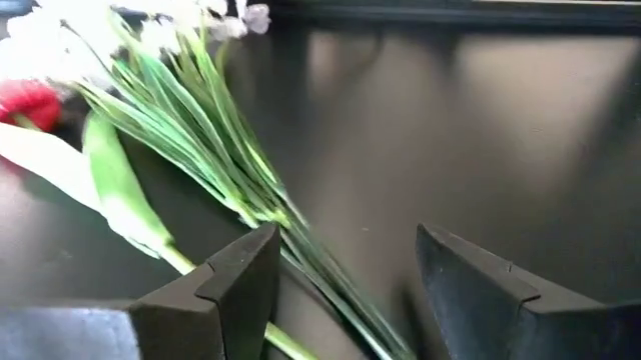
Query: Find the distance between point (193, 253) and the camera.
Result: Point (193, 253) appears at a camera distance of 12.0 cm.
Query: Depth check: which is nearer the camera, point (199, 155) or point (58, 28)?
Result: Point (199, 155) and point (58, 28) differ in depth, and the closer of them is point (199, 155).
Query: I'd like the distance from the camera to point (587, 259).
Result: The photo places point (587, 259) at a depth of 12.4 cm.
Query: How far does the camera sit from point (22, 98)?
Result: Measured from the camera, point (22, 98) is 14.9 cm away.
